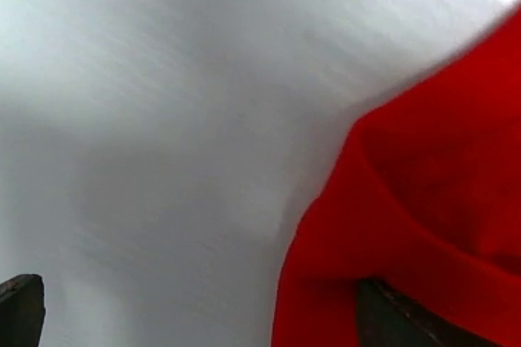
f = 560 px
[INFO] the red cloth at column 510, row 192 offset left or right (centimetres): right: 7
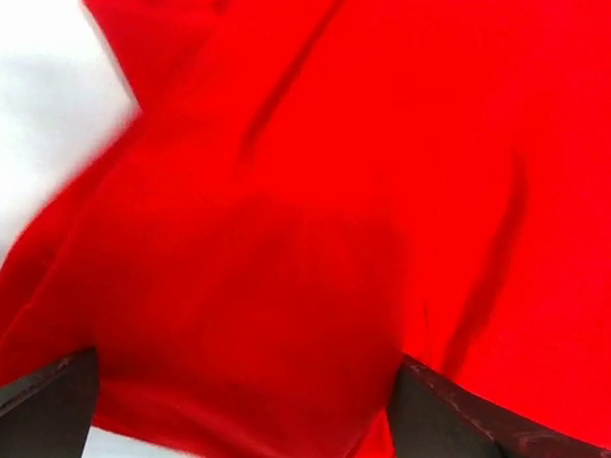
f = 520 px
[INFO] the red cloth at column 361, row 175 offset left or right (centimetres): right: 3
